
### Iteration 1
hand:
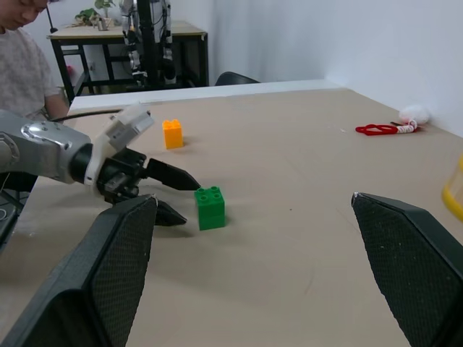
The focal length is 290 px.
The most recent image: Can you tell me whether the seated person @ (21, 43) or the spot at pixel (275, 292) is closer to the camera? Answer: the spot at pixel (275, 292)

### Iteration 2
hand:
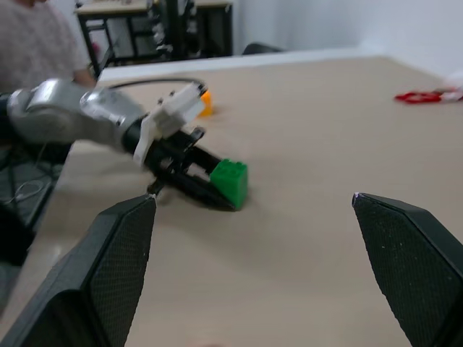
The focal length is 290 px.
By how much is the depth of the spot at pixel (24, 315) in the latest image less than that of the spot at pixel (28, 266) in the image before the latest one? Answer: 23.5 centimeters

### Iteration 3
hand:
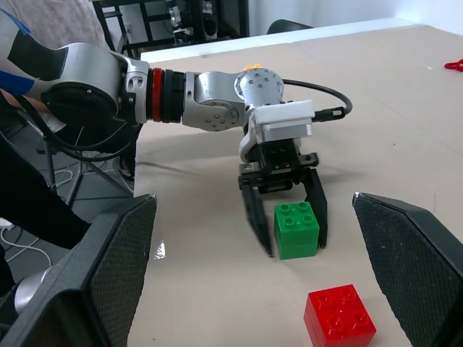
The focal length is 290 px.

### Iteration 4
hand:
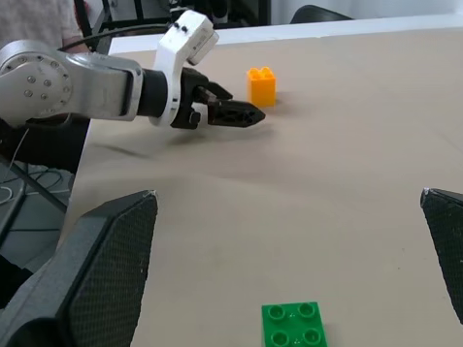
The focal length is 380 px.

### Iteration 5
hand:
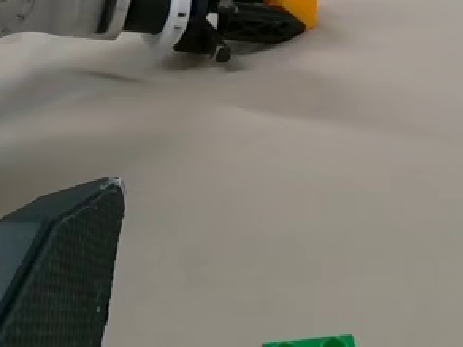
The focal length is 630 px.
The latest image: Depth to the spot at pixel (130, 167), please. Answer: 34.8 centimeters
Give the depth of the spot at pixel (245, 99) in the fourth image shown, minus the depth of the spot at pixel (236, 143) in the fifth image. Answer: 14.7 centimeters
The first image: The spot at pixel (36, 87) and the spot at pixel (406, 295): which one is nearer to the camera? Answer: the spot at pixel (406, 295)
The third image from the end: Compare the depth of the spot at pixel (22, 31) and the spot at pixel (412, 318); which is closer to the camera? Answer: the spot at pixel (412, 318)
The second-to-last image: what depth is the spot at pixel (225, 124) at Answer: 42.1 centimeters
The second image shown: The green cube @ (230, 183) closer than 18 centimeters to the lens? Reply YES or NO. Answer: NO
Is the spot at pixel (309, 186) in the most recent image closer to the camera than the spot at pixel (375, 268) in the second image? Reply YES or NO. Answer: NO
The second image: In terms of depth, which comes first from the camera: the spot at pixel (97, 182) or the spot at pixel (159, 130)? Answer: the spot at pixel (159, 130)
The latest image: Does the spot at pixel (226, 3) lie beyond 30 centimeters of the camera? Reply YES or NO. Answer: YES
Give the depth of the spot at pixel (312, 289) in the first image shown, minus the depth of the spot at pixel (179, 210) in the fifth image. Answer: -5.6 centimeters
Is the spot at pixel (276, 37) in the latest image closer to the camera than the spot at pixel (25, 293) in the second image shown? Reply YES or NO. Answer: NO
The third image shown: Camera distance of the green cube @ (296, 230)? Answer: 22.4 centimeters
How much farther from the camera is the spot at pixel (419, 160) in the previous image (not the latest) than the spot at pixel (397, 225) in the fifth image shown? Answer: 7.9 centimeters
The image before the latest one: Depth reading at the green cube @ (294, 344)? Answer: 18.7 centimeters
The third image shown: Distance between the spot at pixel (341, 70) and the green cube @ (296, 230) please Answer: 46.6 centimeters
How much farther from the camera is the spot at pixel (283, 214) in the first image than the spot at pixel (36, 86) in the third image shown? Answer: 10.2 centimeters
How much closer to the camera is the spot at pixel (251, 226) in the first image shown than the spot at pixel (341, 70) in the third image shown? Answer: 23.8 centimeters
